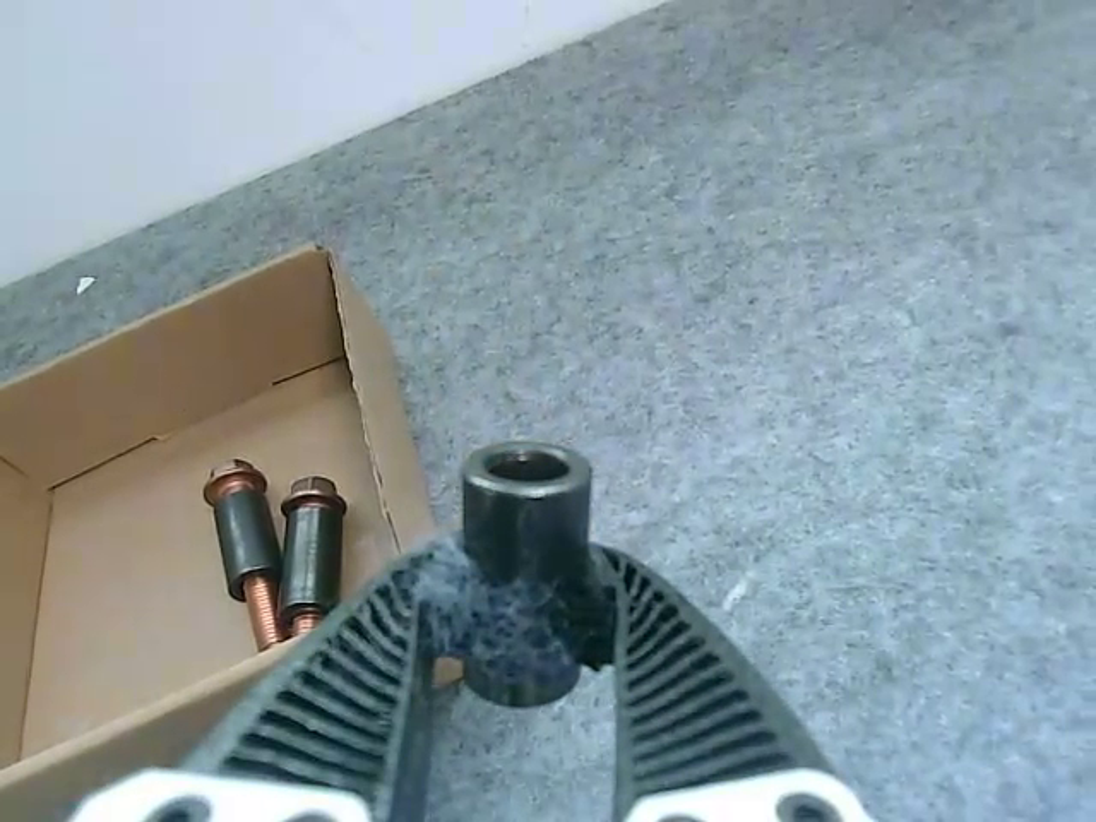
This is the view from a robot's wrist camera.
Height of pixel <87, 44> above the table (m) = 0.088
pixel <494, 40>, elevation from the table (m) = 0.017
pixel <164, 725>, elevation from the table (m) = 0.048
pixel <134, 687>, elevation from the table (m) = 0.000
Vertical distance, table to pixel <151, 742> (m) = 0.044
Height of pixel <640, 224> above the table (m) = 0.000
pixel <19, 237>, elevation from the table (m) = 0.020
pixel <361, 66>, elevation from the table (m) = 0.030
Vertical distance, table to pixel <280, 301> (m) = 0.039
